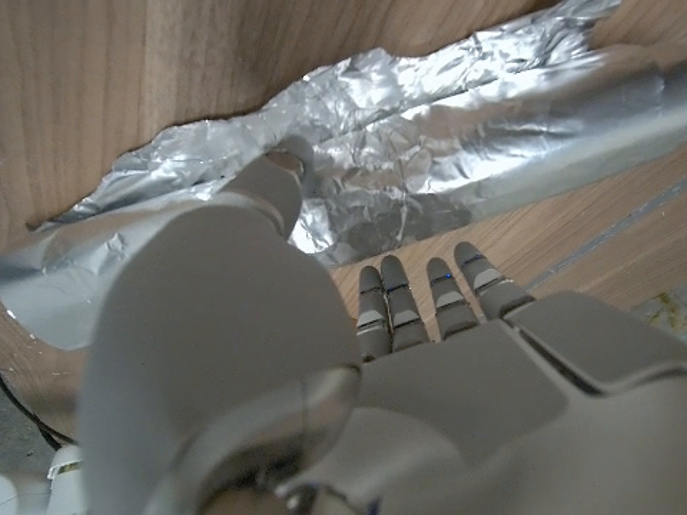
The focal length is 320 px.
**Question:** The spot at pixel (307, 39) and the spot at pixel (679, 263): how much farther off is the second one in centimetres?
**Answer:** 21.4

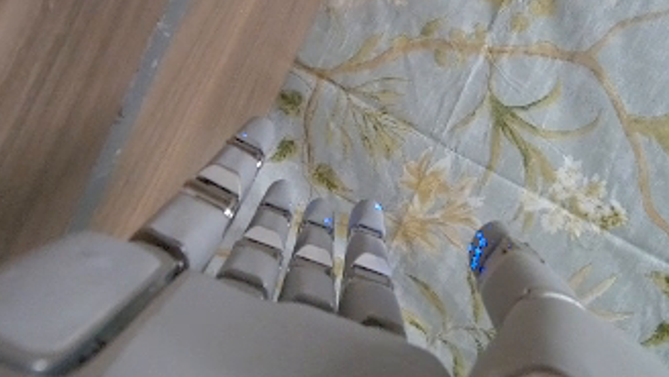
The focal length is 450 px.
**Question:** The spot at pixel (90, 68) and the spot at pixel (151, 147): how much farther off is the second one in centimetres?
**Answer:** 8.0

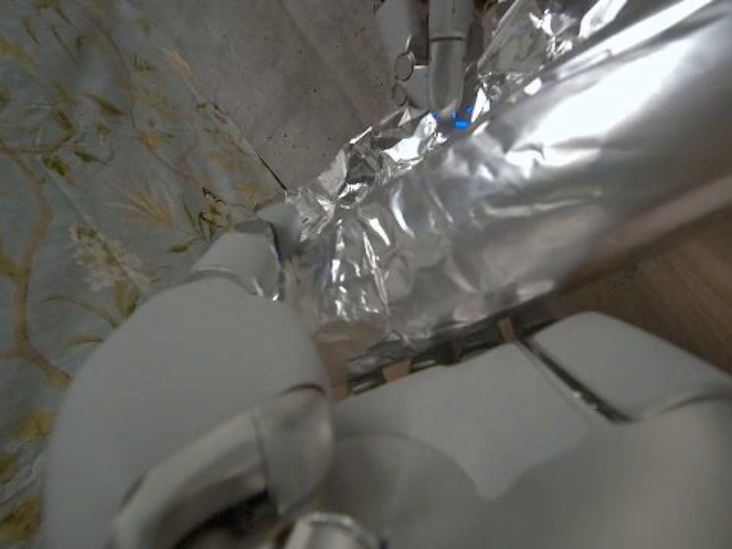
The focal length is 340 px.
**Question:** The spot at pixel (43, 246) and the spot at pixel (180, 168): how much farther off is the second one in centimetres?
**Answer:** 23.7

